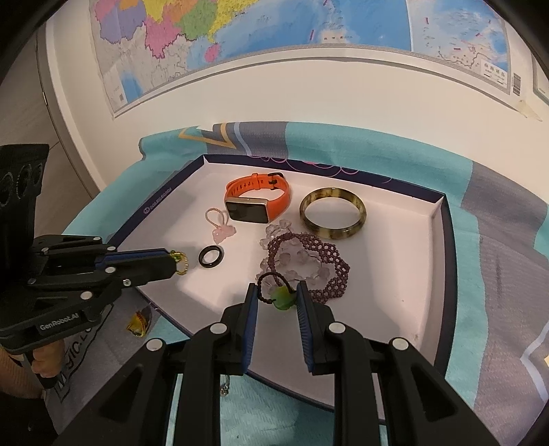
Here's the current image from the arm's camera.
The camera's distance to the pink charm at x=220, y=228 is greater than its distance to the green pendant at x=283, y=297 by 77 millimeters.
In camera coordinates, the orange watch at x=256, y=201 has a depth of 182 millimeters.
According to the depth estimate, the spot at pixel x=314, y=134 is 249 millimeters from the camera.
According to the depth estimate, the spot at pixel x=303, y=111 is 249 millimeters from the camera.
